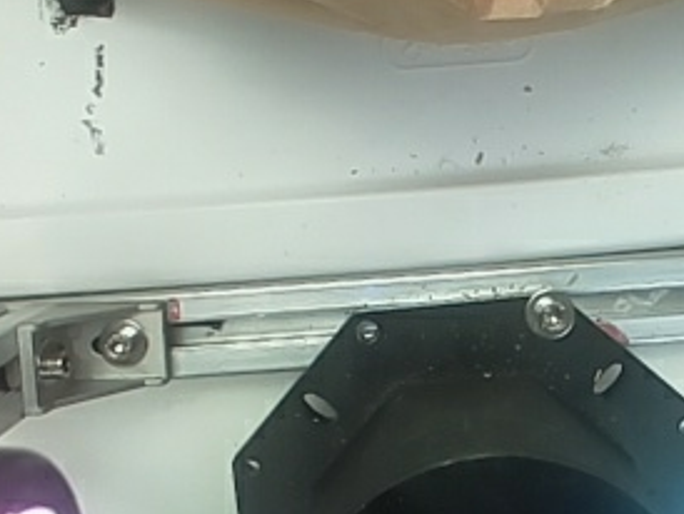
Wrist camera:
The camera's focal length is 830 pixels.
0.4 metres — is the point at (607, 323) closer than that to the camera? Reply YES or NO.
YES

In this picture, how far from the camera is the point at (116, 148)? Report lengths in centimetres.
28.1 centimetres

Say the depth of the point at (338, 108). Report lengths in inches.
10.9 inches

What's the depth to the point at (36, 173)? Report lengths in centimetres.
28.4 centimetres

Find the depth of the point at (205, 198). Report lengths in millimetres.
280 millimetres

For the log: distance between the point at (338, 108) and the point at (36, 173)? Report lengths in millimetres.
107 millimetres

